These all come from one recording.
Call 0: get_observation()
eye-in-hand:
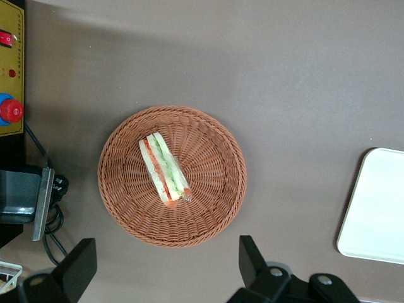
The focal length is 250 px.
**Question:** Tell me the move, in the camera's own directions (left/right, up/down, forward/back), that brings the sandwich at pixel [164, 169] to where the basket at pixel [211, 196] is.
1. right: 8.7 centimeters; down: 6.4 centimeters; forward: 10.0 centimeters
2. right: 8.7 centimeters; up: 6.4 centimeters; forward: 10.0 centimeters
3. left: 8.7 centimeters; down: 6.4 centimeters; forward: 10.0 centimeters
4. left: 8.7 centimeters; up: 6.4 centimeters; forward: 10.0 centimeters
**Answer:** 1

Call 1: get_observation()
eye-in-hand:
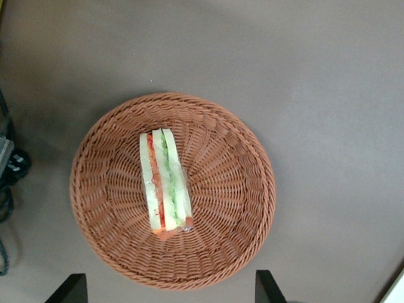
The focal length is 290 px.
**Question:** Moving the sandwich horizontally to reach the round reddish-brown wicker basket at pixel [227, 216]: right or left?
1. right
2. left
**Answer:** 1

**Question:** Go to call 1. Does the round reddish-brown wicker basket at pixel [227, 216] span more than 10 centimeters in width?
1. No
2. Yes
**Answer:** 2

